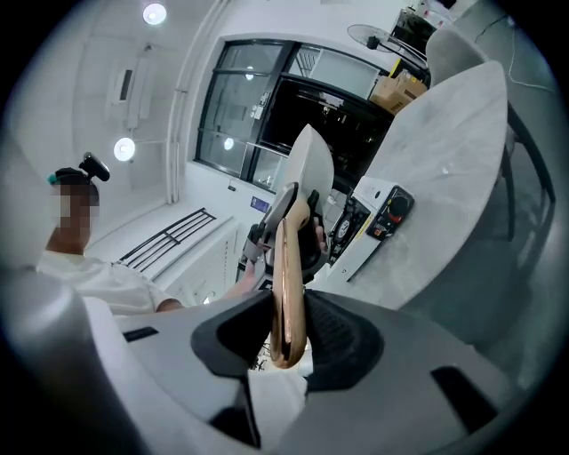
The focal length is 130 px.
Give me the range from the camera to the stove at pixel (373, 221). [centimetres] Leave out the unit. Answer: 28.3
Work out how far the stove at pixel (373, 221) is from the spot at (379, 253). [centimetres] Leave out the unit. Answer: 10.0
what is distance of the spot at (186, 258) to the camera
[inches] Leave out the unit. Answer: 83.7
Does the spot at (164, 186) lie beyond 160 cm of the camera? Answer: yes
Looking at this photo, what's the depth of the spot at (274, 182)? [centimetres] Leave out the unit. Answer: 286.7
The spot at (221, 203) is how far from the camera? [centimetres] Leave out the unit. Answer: 309.3
